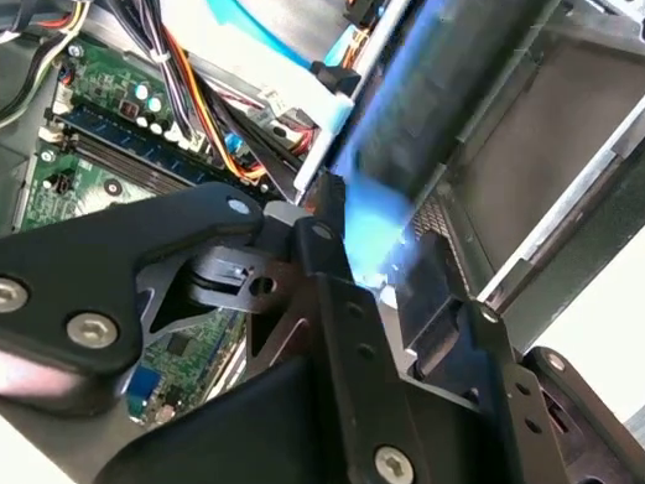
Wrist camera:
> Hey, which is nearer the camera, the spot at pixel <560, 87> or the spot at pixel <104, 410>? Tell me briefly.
The closer one is the spot at pixel <104, 410>.
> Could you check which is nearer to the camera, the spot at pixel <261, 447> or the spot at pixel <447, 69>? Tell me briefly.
The nearer one is the spot at pixel <261, 447>.
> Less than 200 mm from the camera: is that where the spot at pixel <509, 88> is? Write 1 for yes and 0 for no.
0
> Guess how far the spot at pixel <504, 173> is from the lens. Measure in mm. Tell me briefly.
The camera is 263 mm from the spot at pixel <504, 173>.
